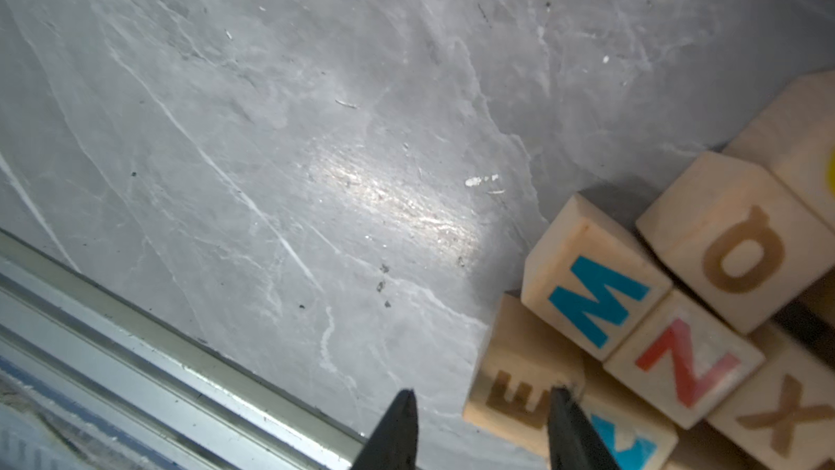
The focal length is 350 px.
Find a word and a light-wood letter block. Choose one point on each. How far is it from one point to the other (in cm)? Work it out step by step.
Word: at (577, 307), depth ~ 9.6 cm
Light-wood letter block: at (726, 226), depth ~ 8.3 cm
Offset in the image plane ~ 3.8 cm
Depth offset = 9.6 - 8.3 = 1.3 cm
Total distance = sqrt(offset in the image plane**2 + depth offset**2) = sqrt(3.8**2 + 1.3**2) = 4.0 cm
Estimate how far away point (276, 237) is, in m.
0.14
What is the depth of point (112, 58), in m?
0.14
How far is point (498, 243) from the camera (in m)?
0.12
